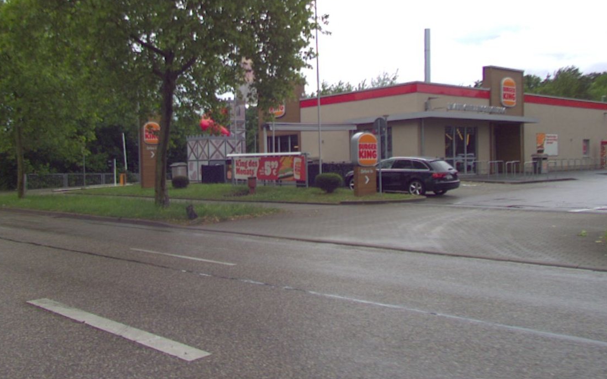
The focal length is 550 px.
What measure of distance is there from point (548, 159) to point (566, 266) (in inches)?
1208

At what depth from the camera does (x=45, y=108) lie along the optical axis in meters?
27.0

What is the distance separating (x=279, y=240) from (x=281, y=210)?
16.5 feet

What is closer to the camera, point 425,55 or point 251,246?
point 251,246

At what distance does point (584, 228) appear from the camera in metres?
12.7

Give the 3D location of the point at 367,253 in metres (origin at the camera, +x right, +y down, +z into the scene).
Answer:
(1.14, 1.13, 10.33)

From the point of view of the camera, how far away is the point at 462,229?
13260 millimetres

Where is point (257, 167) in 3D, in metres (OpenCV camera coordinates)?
(-2.15, -0.97, 25.19)

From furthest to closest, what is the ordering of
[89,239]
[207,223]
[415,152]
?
1. [415,152]
2. [207,223]
3. [89,239]

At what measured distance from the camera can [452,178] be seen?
20.9 m

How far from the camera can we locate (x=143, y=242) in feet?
40.3

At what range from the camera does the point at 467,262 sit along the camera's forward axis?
9.62m

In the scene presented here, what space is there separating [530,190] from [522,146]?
15.3 m

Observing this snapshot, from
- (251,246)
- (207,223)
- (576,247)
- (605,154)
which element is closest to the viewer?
(576,247)

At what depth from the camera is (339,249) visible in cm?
1102

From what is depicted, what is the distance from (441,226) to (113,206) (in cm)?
1220

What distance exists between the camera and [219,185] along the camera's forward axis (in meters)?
29.6

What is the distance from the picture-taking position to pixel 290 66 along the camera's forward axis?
57.5ft

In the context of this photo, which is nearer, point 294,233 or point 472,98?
point 294,233

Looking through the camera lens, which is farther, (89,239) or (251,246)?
(89,239)

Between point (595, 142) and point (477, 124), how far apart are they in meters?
16.6

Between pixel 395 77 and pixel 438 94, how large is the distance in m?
35.5

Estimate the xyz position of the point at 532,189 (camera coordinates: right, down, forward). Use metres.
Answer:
(9.64, -0.05, 24.74)
